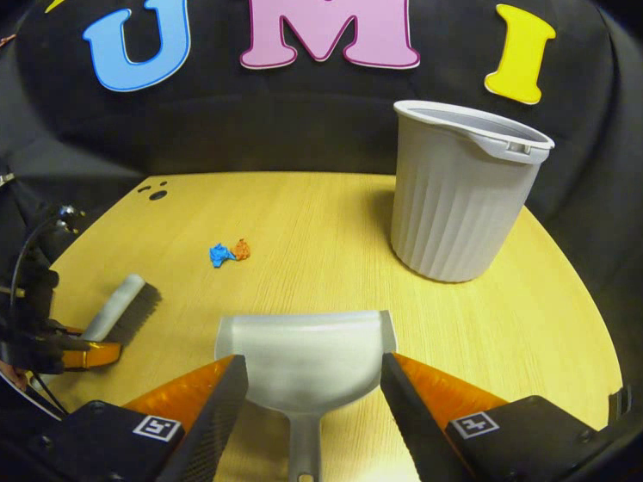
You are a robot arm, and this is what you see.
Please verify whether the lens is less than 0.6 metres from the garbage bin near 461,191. Yep
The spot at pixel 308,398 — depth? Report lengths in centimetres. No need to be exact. 24 centimetres
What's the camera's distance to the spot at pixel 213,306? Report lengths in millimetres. 340 millimetres
